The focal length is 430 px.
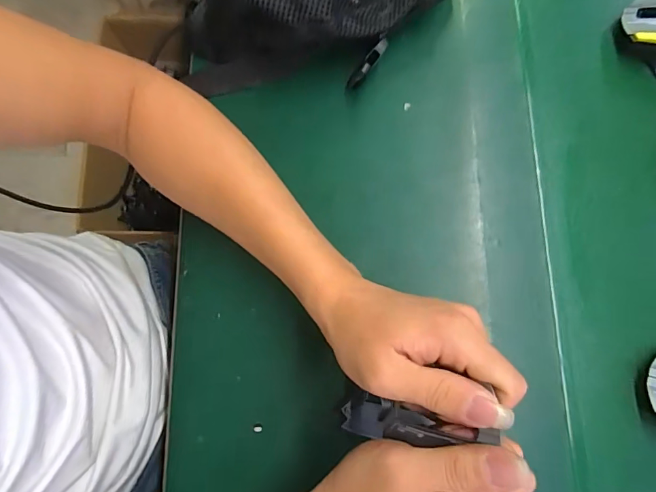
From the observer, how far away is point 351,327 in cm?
23.4

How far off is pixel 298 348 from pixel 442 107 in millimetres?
240

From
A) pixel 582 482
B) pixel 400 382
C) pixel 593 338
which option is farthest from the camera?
pixel 593 338

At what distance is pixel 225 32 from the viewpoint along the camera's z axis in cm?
37.8

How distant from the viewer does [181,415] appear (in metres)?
0.346

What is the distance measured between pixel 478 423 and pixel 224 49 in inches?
14.10

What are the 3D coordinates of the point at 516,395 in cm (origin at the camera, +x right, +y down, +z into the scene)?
(9.4, 7.4, 20.3)

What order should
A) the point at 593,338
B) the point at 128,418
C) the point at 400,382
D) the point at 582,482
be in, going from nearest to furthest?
the point at 400,382 < the point at 582,482 < the point at 593,338 < the point at 128,418

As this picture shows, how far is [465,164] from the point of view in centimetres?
35.3

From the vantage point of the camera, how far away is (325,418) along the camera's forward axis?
1.050ft

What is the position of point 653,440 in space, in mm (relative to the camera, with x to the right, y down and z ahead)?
(247, 148, 302)

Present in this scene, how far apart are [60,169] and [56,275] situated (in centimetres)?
83.4

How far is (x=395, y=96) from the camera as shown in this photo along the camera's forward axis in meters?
0.378

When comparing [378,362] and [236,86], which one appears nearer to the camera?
[378,362]

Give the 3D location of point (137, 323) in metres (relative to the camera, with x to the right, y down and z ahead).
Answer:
(-0.173, 0.071, 0.411)

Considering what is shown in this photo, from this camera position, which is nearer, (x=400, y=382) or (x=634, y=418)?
(x=400, y=382)

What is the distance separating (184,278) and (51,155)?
0.906 m

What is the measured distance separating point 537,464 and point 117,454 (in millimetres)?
334

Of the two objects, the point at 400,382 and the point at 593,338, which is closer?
the point at 400,382

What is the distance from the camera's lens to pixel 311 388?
0.330m

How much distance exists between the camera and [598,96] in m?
0.369

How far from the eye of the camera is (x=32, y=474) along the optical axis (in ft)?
1.062

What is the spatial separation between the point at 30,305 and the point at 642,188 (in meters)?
0.499
